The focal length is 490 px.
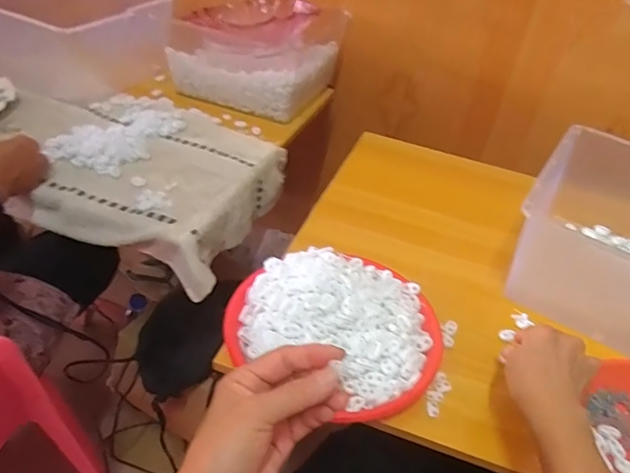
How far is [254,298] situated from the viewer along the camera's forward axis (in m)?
0.563

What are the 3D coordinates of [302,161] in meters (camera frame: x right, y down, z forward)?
(-0.032, -0.201, 1.387)

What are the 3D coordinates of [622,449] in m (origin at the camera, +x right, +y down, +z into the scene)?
(0.317, 0.220, 0.470)

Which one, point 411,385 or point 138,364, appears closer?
point 411,385

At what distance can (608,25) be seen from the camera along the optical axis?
2.881 feet

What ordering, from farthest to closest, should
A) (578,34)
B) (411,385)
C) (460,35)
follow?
(460,35), (578,34), (411,385)

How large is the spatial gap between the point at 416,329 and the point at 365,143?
41.0cm

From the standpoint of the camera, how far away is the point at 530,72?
0.976m

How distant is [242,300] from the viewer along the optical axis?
56.5cm

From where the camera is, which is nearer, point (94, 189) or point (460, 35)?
point (94, 189)

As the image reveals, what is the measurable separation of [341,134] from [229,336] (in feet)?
2.400

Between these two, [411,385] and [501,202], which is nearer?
[411,385]

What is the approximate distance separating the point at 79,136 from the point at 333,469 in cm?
63.1

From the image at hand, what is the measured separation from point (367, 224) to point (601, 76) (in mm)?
550

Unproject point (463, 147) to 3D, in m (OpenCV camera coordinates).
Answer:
(0.329, -0.192, 1.094)

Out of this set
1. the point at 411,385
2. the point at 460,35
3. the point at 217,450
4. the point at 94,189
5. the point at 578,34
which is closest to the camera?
the point at 217,450

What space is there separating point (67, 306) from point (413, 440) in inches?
21.08

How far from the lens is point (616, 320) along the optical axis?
0.631 metres

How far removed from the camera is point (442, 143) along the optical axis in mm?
1101

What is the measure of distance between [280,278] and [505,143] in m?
0.708

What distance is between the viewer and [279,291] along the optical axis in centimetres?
55.8

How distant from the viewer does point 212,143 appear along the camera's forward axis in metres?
0.854

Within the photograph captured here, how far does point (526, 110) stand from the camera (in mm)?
1014
